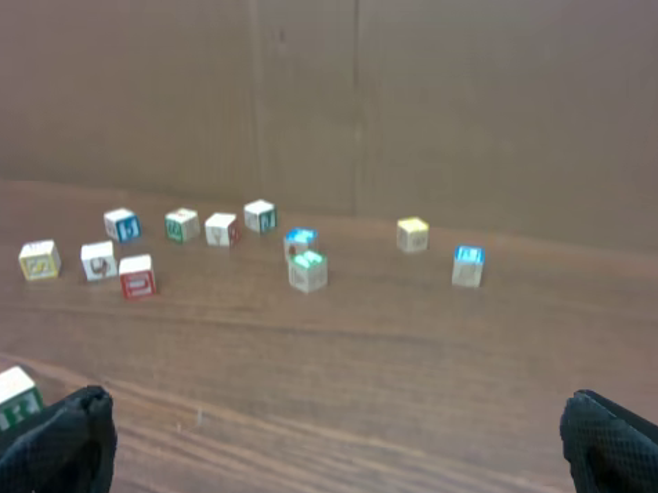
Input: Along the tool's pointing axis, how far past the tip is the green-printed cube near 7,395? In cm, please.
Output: Around 15.6cm
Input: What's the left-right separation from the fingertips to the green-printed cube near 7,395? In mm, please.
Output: Left by 230mm
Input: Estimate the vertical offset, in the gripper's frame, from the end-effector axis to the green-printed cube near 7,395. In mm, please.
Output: Down by 144mm
